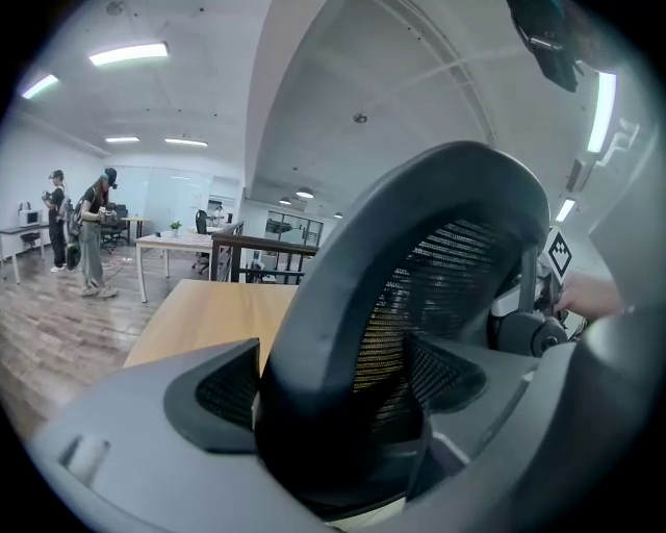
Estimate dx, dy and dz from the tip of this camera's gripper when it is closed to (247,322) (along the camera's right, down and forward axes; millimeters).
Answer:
(-347, 174, 445)

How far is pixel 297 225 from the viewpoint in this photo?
765.2 cm

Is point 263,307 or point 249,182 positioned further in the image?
point 249,182

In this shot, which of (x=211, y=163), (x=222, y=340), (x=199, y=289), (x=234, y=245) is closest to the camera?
(x=222, y=340)

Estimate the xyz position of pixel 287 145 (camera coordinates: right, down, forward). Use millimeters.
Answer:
(-1267, -3364, 3682)

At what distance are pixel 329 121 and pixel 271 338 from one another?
12.697ft

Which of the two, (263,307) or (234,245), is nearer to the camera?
(263,307)

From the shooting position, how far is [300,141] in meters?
3.44

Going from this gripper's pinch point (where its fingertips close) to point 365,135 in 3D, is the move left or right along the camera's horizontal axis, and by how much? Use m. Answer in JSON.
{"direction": "right", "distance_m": 0.721}

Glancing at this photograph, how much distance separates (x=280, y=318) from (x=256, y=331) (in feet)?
0.46

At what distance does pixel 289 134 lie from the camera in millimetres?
3208

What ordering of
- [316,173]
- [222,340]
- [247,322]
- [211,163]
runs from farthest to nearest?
[316,173] → [211,163] → [247,322] → [222,340]

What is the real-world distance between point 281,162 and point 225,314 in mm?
5823

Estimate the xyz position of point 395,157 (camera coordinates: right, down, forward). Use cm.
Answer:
(161.1, -274.7, 339.5)

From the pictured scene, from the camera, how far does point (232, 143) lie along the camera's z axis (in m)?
3.44

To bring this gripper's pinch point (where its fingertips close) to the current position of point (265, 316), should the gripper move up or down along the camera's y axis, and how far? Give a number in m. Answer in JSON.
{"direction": "down", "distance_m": 0.171}

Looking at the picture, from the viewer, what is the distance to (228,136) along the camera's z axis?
3.24 metres

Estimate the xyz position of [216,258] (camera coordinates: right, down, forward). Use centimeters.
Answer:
(-80.4, -4.3, 94.3)

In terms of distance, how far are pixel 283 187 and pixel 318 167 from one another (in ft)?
9.26

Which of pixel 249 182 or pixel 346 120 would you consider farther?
pixel 249 182

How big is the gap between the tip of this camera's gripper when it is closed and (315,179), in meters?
6.68

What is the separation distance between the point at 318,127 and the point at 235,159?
286.1 centimetres

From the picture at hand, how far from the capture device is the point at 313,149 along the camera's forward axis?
12.410 ft

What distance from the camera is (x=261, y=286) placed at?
92.9cm

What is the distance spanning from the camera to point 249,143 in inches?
64.66

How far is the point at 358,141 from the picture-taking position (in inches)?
122.32

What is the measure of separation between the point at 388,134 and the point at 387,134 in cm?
2.2
